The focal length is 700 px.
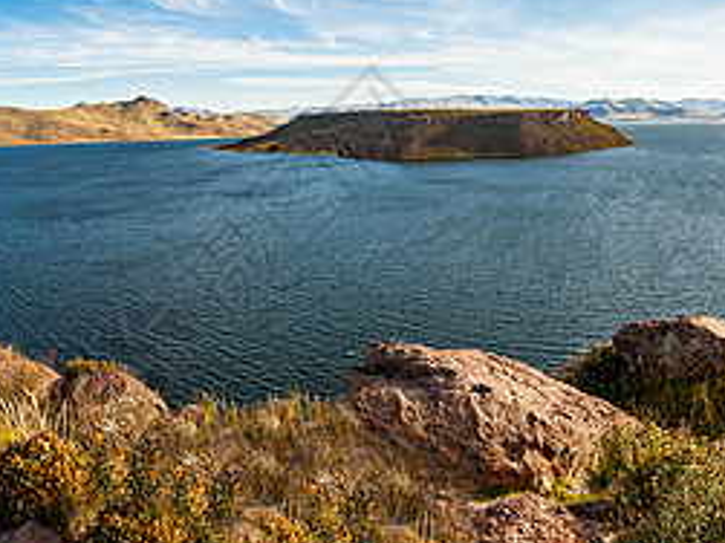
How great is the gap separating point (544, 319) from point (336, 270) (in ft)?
37.7

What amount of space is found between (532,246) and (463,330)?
16647 millimetres

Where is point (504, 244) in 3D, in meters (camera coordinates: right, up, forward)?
(7.64, 1.66, 42.03)

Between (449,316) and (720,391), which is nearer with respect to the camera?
(720,391)

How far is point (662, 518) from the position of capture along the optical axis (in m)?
6.63

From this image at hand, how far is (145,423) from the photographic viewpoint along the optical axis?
1113 cm

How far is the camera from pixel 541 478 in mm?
12202

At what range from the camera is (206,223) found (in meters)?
51.2

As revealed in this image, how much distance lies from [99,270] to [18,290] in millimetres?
5044

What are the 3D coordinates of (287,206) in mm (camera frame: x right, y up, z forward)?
(-7272, 5875, 62453)

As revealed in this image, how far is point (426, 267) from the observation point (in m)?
35.8

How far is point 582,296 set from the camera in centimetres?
3018

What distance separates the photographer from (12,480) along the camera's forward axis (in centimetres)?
724

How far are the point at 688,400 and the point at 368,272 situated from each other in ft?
66.2

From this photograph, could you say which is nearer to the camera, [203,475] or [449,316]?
[203,475]

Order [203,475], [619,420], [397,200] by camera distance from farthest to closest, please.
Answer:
[397,200] → [619,420] → [203,475]

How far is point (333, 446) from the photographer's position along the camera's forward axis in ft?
39.7

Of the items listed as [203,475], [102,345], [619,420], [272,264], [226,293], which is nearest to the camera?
[203,475]

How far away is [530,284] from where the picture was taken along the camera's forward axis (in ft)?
105

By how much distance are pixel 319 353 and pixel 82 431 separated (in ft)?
43.9

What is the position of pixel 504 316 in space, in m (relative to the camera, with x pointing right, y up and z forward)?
(4.92, -1.60, 27.30)

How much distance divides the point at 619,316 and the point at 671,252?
44.4 feet

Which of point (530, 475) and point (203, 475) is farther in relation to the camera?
point (530, 475)
